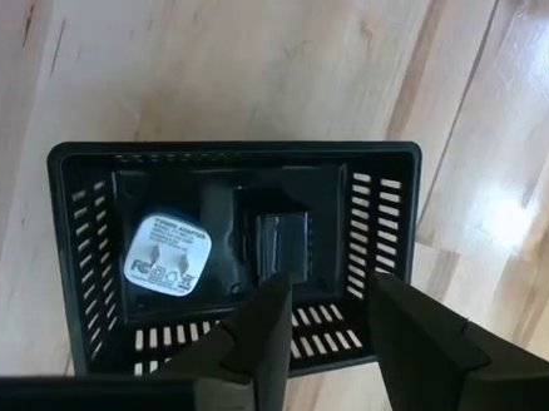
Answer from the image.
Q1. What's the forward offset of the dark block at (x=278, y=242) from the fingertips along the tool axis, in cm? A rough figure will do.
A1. 10

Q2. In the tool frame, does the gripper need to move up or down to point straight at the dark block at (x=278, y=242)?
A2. down

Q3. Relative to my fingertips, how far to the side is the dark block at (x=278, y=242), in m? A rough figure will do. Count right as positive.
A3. -0.02

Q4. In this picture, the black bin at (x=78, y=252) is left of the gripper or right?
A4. left

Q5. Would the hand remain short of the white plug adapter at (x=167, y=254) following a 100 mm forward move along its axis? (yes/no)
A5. no

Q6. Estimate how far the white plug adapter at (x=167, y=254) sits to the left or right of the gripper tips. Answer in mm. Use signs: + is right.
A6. -70

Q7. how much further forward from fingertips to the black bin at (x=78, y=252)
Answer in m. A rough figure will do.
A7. 0.05

